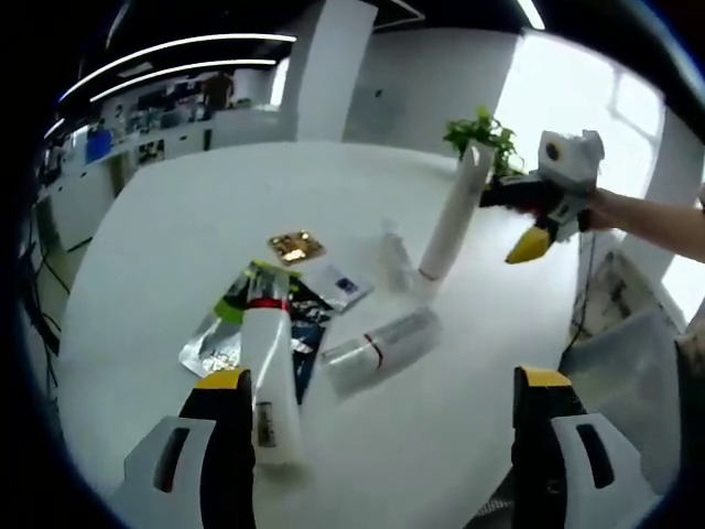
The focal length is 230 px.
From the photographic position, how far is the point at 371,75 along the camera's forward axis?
2.404 metres

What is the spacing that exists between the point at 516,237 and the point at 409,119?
2589 millimetres

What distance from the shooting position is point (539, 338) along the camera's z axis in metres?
0.264

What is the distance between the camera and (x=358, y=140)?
9.886 feet

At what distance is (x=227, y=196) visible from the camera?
0.383m

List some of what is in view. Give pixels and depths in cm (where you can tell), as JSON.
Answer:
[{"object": "dark sachets", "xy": [313, 336], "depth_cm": 20.5}, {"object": "red band", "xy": [268, 304]}, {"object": "gold sachet", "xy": [292, 245], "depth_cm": 30.6}, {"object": "smaller clear bottle", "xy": [394, 256]}]

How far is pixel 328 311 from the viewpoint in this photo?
233mm

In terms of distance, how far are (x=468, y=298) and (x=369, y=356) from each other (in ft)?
0.608

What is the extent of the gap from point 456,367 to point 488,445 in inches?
3.53

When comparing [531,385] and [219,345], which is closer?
[531,385]

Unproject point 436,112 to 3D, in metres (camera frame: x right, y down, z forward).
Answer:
(0.715, -1.826, 2.180)

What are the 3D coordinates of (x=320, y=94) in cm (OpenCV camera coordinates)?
(-61.1, -198.1, 201.1)

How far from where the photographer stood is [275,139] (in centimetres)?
93.3

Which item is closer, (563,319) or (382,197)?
(563,319)

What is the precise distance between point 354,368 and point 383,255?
0.194 m

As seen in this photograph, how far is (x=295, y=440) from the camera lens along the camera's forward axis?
0.352ft

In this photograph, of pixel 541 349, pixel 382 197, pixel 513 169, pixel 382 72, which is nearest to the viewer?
pixel 541 349

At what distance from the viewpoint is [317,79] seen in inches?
73.07
